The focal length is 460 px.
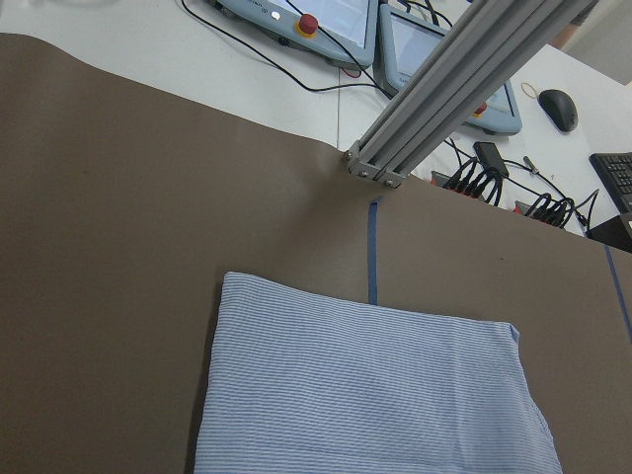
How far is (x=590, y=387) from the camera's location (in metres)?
0.525

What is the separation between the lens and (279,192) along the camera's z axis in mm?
460

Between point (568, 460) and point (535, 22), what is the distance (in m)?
0.415

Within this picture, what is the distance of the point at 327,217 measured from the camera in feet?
1.546

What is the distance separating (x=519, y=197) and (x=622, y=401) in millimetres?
378

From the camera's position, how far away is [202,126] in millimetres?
455

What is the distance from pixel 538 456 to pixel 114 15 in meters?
0.719

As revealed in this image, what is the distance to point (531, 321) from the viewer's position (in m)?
0.534

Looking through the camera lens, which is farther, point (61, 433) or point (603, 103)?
point (603, 103)

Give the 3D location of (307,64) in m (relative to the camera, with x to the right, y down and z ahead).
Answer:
(-0.014, -0.278, 0.729)

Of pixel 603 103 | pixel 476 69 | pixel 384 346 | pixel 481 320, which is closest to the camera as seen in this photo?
pixel 476 69

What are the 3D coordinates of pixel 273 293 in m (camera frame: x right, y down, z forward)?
(-0.038, 0.047, 0.403)

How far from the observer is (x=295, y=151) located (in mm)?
492

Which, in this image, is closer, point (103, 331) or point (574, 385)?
point (103, 331)

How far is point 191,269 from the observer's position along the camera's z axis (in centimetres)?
38.5

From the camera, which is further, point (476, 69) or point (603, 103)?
point (603, 103)

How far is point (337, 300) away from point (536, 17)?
0.280 metres

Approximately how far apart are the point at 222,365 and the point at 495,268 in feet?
1.146

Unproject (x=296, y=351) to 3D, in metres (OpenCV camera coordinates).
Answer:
(-0.017, 0.094, 0.389)

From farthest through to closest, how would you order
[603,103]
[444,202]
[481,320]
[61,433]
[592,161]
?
[603,103] > [592,161] > [444,202] > [481,320] > [61,433]

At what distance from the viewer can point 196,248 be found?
395 millimetres

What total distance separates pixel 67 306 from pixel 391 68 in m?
0.634

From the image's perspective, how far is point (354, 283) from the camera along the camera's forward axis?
44.9cm
